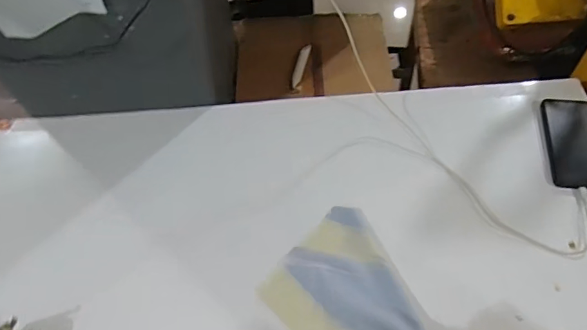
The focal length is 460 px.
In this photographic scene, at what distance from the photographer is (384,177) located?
28.35 inches

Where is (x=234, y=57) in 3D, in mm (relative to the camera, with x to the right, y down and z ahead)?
(-131, -242, 1037)

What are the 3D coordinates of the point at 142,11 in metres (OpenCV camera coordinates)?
(-0.204, -0.208, 0.630)

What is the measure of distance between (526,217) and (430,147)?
178 millimetres

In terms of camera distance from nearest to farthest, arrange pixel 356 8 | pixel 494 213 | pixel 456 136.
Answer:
pixel 494 213, pixel 456 136, pixel 356 8

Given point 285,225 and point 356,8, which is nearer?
point 285,225

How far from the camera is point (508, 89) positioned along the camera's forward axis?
2.540ft

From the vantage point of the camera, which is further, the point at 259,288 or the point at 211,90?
the point at 211,90

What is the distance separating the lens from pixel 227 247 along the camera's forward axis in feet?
2.255

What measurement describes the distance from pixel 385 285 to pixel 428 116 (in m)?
0.307

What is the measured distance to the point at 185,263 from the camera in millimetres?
679

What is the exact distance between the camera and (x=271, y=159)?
75.9 centimetres

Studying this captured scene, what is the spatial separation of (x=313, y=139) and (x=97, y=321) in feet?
1.365

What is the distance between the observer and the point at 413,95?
0.777m

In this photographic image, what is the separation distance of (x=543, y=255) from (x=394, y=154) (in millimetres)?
261

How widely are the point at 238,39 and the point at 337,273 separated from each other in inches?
25.42

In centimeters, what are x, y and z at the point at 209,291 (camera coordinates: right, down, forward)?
(-12.0, 18.1, 65.6)

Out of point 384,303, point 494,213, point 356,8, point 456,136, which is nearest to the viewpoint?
point 384,303

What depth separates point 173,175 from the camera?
76.1 cm

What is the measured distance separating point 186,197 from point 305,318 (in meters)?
0.275

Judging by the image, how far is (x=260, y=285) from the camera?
651 millimetres

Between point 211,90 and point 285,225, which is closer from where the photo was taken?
point 285,225

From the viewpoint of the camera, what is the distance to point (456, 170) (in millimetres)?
719
